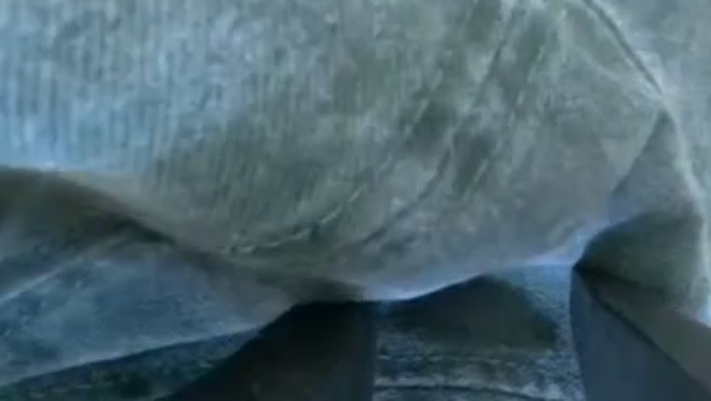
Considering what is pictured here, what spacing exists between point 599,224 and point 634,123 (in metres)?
0.02

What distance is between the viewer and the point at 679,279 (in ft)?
0.31

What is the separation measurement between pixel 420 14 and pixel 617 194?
0.04 m

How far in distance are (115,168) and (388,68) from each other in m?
0.04

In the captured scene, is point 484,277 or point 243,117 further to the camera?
point 484,277

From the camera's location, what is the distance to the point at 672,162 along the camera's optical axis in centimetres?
9.2

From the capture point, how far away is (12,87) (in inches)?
2.72

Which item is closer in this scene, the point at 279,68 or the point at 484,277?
the point at 279,68

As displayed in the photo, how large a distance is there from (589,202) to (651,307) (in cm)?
1.8

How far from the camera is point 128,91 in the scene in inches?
2.80

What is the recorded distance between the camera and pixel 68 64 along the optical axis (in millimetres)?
69

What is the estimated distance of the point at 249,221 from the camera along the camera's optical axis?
0.08m

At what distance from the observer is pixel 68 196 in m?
0.08

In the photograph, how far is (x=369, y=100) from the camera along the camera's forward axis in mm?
78

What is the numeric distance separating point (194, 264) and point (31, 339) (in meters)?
0.02

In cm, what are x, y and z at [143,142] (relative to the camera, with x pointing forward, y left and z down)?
(7.3, 2.4, -0.7)

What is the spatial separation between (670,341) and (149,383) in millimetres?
72

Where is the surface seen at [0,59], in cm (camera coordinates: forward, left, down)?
(6.8, 3.7, -1.5)

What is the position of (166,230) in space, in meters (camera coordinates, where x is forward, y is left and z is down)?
(0.082, 0.024, 0.004)

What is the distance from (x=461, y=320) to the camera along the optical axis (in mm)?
104
